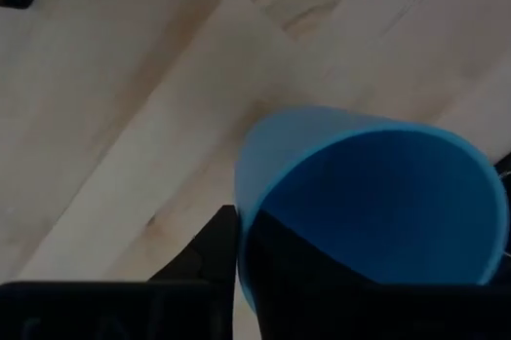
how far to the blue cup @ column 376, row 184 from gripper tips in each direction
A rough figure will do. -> 6cm to the right, 0cm up and 3cm forward to get there.
